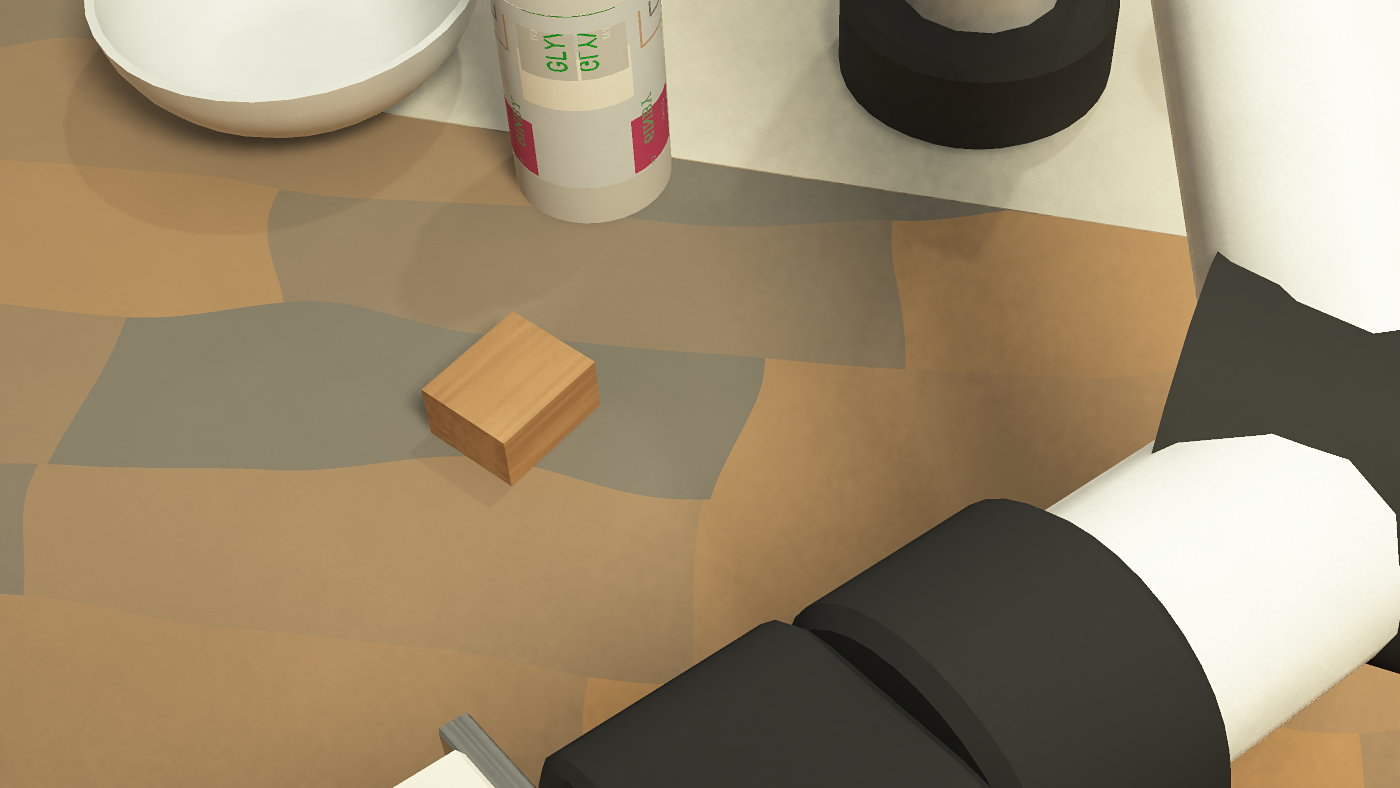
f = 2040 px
1. Guess how far the surface at [1386, 31] is from the lens. In cm, please. A rough figure will do. Answer in a sentence.
The depth is 35 centimeters.
2. Guess how far the block at pixel [511, 397] is from the lens. In cm, please. A rough figure will do. Answer in a sentence.
The depth is 56 centimeters.
3. Guess how far the surface at [1064, 585] is from the lens. In cm, please. A rough figure will do. Answer in a sentence.
The depth is 31 centimeters.
4. Guess how far the surface at [948, 221] is from the lens. In cm, please. A rough figure will do. Answer in a sentence.
The depth is 62 centimeters.
5. Guess how far the surface at [333, 111] is from the lens. In cm, please. A rough figure will do. Answer in a sentence.
The depth is 62 centimeters.
6. Guess how far the surface at [1382, 752] is from the lens. In cm, please. A rough figure will do. Answer in a sentence.
The depth is 50 centimeters.
7. Could you check if the surface at [538, 134] is closer to the camera than 36 centimeters?
No.
8. I want to know how far the surface at [1064, 585] is from the block at pixel [511, 397]. In cm, please. A rough figure will do. Tell me briefly.
Looks like 27 centimeters.
